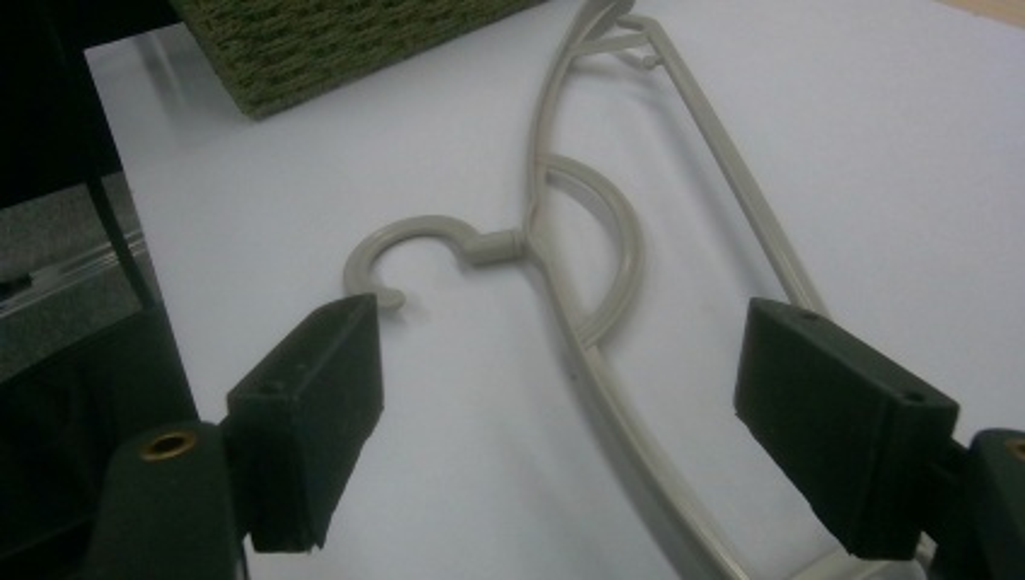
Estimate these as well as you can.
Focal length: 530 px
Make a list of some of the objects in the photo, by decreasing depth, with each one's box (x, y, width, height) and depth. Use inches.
1. gray plastic hanger: [343, 0, 547, 580], 14.0 in
2. green woven basket: [172, 0, 370, 118], 12.2 in

